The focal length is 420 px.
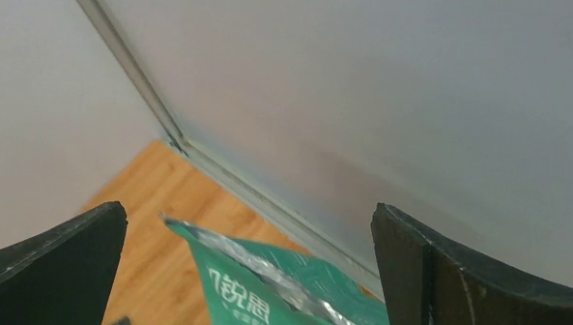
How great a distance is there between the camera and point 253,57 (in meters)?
0.41

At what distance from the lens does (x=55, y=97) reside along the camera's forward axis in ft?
2.01

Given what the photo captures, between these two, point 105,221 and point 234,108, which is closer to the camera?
point 105,221

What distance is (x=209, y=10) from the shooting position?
0.40m

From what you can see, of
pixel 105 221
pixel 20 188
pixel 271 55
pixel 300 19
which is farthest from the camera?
pixel 20 188

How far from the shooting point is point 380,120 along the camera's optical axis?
13.90 inches

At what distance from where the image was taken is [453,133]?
1.006 feet

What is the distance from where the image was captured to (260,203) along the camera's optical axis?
686 millimetres

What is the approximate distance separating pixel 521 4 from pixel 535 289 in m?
0.18

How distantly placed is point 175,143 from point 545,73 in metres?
0.68

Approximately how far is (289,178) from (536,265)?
32.0 cm

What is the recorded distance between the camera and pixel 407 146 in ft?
1.16

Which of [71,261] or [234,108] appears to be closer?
[71,261]

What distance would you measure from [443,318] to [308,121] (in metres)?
0.35

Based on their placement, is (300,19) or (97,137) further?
(97,137)

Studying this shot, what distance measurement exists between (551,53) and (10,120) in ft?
2.11

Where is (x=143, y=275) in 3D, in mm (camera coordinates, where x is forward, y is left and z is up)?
(648, 229, -180)

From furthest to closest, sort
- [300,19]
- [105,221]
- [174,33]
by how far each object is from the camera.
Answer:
[174,33] → [300,19] → [105,221]

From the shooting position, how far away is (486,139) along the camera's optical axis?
0.949ft

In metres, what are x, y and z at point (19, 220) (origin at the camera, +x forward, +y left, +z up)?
(0.658, 0.444, -0.096)

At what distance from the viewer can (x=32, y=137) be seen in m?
0.61

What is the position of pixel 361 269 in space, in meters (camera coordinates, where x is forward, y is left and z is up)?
(0.599, -0.107, -0.153)

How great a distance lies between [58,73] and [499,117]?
588mm
